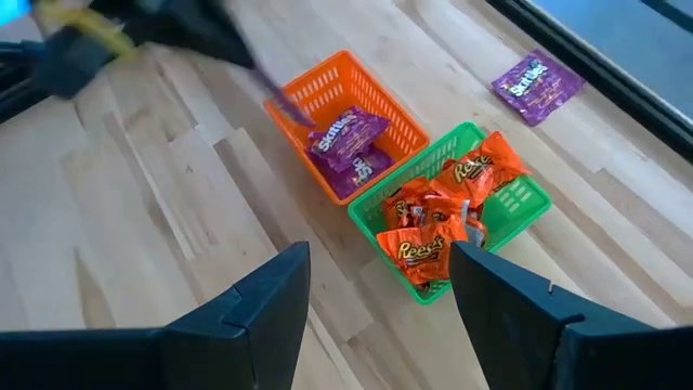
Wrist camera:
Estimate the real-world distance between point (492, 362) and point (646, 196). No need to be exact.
39 centimetres
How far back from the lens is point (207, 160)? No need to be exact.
43 centimetres
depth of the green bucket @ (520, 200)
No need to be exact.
34 centimetres
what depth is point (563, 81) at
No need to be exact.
41 centimetres
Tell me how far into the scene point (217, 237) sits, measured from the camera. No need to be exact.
39 centimetres
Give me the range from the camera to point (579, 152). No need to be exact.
38 centimetres
